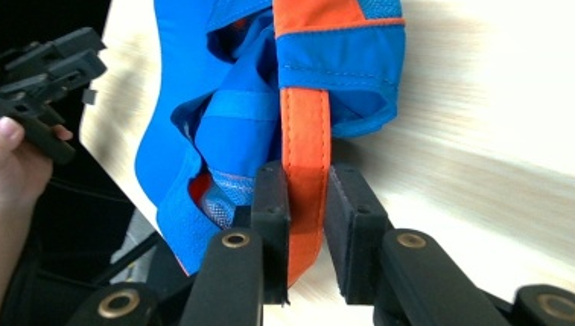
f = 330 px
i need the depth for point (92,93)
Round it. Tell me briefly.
Looks like 43 cm.
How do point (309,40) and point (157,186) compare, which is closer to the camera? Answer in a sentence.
Pretty sure it's point (309,40).
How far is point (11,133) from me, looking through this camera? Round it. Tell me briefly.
Around 27 cm.
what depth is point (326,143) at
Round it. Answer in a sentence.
Its depth is about 11 cm.
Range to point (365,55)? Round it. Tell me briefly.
Looks like 11 cm.
